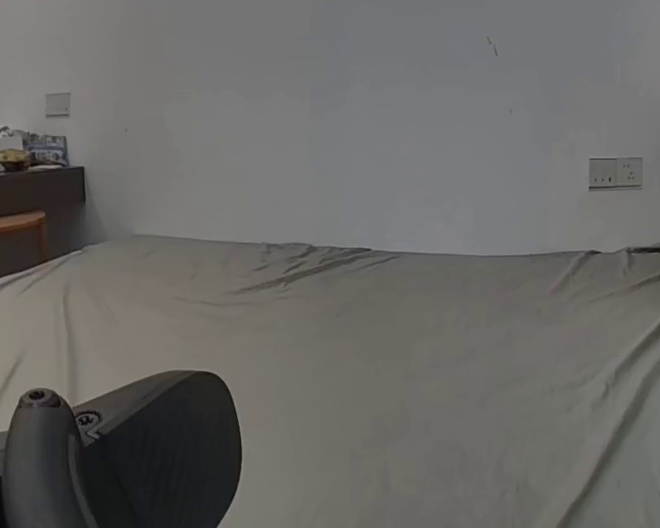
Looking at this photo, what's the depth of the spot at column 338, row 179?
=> The camera is 4.9 ft from the spot at column 338, row 179.
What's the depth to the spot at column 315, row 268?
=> Roughly 4.5 ft.
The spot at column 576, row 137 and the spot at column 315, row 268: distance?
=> About 2.9 ft apart.
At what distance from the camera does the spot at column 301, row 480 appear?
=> 1.8 ft.
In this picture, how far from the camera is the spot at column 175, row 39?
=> Looks like 5.2 ft.
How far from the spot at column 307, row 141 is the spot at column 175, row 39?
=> Roughly 2.1 ft in a straight line.
